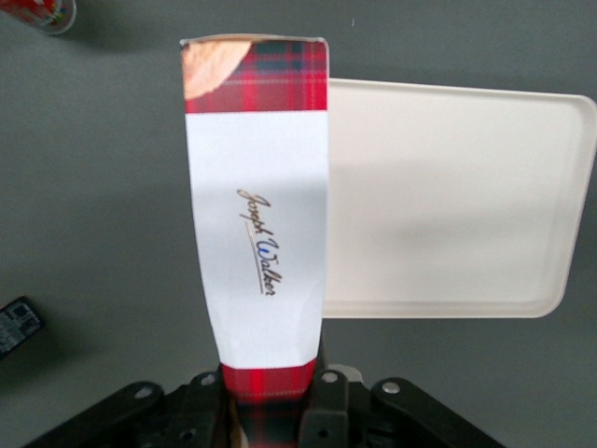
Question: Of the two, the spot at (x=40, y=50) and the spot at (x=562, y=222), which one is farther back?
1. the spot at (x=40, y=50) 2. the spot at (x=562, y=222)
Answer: 2

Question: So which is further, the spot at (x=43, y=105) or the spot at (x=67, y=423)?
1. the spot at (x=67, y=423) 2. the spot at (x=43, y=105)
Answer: 2

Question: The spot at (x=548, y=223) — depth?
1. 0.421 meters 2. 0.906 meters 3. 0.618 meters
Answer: 1

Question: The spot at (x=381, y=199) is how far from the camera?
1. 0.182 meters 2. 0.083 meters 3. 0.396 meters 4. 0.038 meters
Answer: 3

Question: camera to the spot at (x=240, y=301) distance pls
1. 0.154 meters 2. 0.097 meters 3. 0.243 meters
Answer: 2

